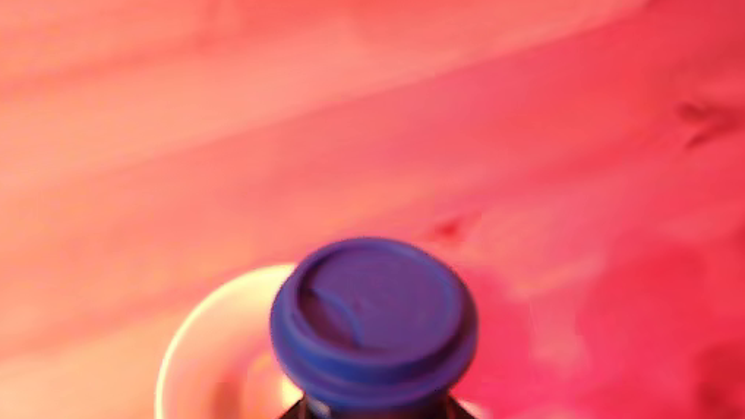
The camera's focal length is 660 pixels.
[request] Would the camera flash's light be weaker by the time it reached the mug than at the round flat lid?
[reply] yes
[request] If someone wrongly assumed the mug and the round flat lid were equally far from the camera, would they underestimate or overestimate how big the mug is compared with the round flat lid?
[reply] underestimate
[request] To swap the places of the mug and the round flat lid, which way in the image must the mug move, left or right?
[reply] right
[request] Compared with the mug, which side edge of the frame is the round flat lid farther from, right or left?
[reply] left
